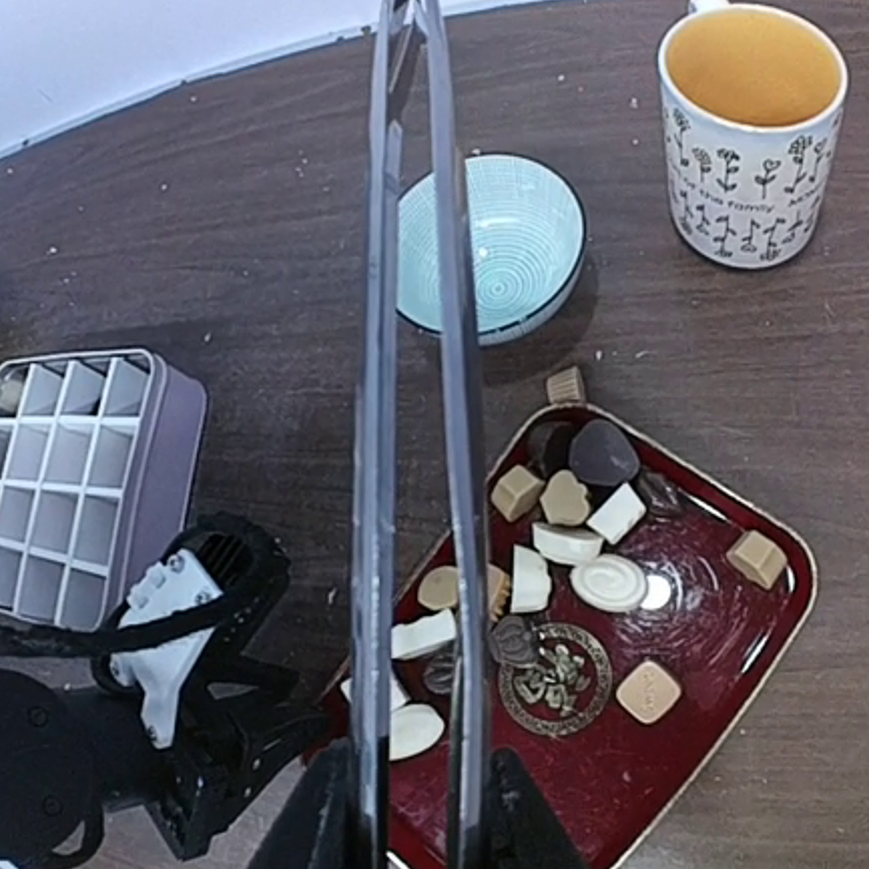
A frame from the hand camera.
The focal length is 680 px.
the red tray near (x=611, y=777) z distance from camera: 28 centimeters
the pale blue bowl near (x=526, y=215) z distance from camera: 36 centimeters
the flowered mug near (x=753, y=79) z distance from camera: 29 centimeters
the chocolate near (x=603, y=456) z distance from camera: 32 centimeters
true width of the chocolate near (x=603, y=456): 3 centimeters
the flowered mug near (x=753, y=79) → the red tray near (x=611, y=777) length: 35 centimeters
